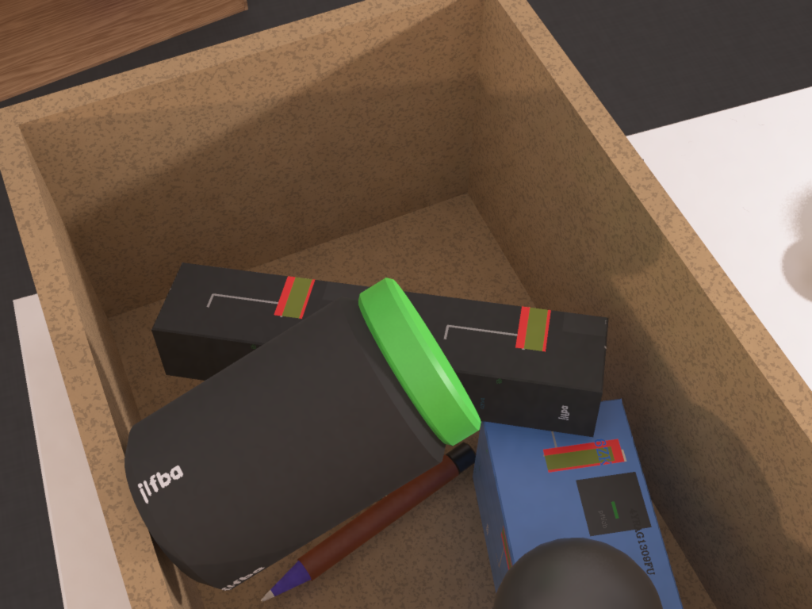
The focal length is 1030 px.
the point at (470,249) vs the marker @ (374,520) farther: the point at (470,249)
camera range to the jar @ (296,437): 35.0cm
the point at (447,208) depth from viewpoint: 64.8cm
